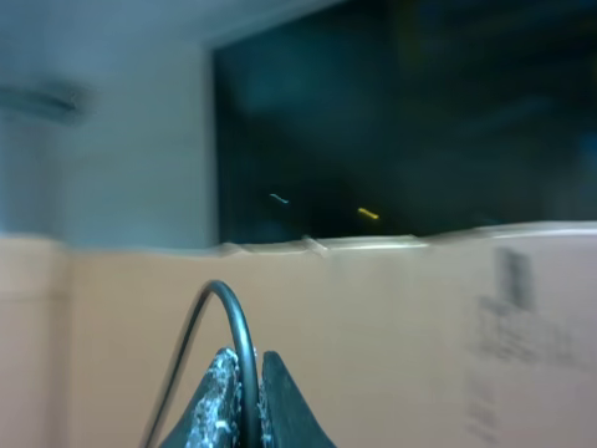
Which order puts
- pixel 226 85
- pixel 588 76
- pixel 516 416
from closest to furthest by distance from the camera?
pixel 516 416 → pixel 588 76 → pixel 226 85

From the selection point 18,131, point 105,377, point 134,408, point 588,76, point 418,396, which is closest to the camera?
point 418,396

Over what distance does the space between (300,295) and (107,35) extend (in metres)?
2.617

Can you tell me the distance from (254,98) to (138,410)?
182.5cm

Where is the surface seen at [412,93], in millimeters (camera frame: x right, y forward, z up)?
(498, 1844, 577)

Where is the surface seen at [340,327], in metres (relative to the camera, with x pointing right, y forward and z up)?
(0.058, 0.597, -0.151)

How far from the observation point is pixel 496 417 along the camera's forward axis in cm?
49.0

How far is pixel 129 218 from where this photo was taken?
2641mm

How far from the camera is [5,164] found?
270.7cm

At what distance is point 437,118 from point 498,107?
227 millimetres

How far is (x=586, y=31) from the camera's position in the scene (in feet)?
5.195

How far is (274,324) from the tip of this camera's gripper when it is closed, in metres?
0.571

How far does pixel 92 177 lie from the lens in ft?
9.355

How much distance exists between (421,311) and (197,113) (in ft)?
7.215

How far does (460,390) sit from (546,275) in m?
0.168

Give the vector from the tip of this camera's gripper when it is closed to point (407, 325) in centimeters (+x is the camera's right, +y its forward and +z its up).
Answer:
(15.1, 45.5, -9.9)

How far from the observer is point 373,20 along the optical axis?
195.7 centimetres

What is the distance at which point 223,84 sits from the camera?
2374mm

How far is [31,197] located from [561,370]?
10.850ft

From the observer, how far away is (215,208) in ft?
7.566

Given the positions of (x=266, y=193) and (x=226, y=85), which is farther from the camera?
(x=226, y=85)

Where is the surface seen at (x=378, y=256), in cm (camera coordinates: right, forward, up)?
(11.1, 58.4, -4.6)

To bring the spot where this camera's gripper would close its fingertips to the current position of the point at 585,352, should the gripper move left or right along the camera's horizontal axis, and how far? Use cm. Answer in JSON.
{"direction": "right", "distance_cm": 31.0}

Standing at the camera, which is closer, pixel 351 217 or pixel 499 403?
pixel 499 403

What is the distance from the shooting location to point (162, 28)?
2.390 m

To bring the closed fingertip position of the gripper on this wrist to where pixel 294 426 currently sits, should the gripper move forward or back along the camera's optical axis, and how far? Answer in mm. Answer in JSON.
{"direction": "back", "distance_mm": 34}

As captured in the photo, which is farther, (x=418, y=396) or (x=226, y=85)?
(x=226, y=85)
